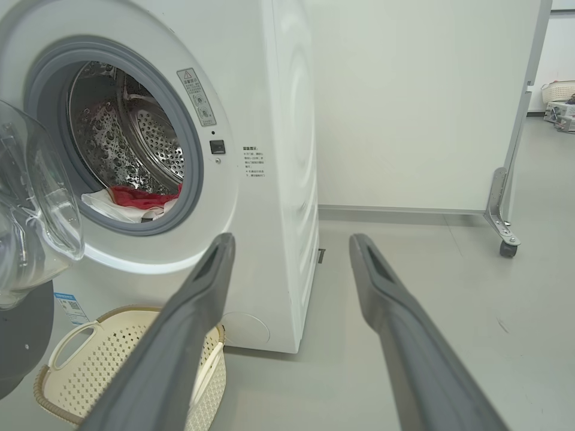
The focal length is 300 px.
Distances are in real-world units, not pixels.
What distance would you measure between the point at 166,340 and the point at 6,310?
37.3 centimetres

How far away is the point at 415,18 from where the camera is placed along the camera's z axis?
2.547ft

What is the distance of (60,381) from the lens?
44.5 cm

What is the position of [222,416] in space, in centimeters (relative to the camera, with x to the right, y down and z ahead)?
(-11.4, 35.1, 48.2)

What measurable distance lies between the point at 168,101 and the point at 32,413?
0.629 metres

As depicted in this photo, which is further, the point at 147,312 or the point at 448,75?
the point at 448,75

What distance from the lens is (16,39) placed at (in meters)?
0.379

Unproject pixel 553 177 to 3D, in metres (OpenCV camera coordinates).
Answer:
(1.218, -0.175, 1.359)

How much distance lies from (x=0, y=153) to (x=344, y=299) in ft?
2.259

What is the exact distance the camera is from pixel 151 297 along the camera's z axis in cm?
56.7

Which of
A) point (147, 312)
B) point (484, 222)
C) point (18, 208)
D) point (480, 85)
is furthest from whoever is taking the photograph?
point (484, 222)

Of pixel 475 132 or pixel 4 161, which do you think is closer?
pixel 4 161

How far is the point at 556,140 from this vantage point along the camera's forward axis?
194.6 cm

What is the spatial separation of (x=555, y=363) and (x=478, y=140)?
595mm

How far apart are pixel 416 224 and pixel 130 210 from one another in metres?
0.916

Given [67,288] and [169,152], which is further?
[169,152]

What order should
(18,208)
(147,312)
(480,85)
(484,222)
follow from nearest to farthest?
(18,208) < (147,312) < (480,85) < (484,222)

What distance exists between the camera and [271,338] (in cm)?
56.3

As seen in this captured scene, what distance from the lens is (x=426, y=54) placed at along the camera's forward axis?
80.3 centimetres

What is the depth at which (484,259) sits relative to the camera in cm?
84.0

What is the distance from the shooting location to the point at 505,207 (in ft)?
3.040

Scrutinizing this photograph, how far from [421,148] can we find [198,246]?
2.378 feet

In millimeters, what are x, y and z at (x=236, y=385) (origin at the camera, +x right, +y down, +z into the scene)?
(-99, 326, 538)
